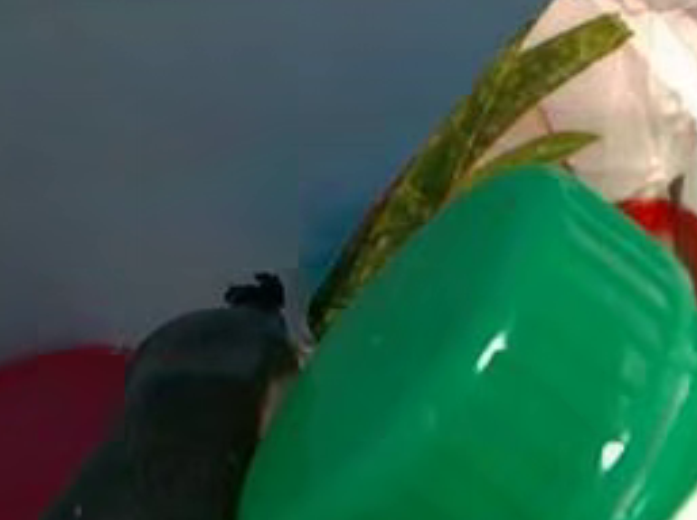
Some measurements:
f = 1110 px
Estimate the true distance between the point at (565,112) and the green screw cap @ (486,429). Measure in cm. Leave out the unit.
1.9
What depth does the camera see the green screw cap @ (486,429) at? Measure in cm. Leave out the unit.
6.3
Tell me the distance between the camera and the point at (608,334). Measure in cm. Leave out the unit.
6.3
Depth of the point at (508,469) from the viewer? Measure in cm. Leave out the unit.
6.3
Please tell me the depth of the point at (126,450) as seen from the camera. Measure in cm. Leave out the unit.
6.9
how far is the point at (508,469) from the point at (608,334) in real life
Measure in cm. Leave out the unit.
1.0
